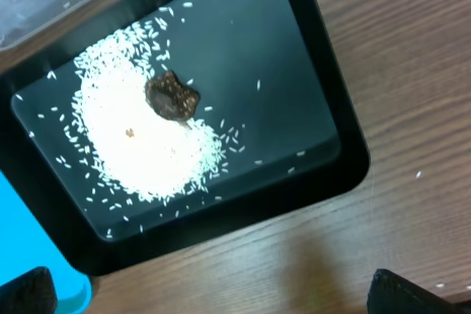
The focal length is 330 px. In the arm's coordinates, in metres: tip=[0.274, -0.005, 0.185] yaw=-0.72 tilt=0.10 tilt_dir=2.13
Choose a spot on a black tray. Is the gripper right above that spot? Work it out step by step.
Black tray: at (240, 46)
Going straight down, the gripper lands at: (234, 118)
Gap right in the image ~ 0.003 m
Gap up in the image ~ 0.056 m
Image right, in the arm's axes = (cos(yaw), sin(yaw)) = (cos(-0.72), sin(-0.72)) = (0.752, -0.659)
Image up, in the arm's axes = (-sin(yaw), cos(yaw)) = (0.659, 0.752)
Move = gap right * image right + gap up * image up = 0.003 * (0.752, -0.659) + 0.056 * (0.659, 0.752) = (0.039, 0.040) m
Target = tip + move = (0.274, -0.005) + (0.039, 0.040) = (0.313, 0.035) m
Length of the move = sqrt(0.039**2 + 0.040**2) = 0.056 m
Lined up (within 0.02 m)? 0.056 >= 0.02, so no
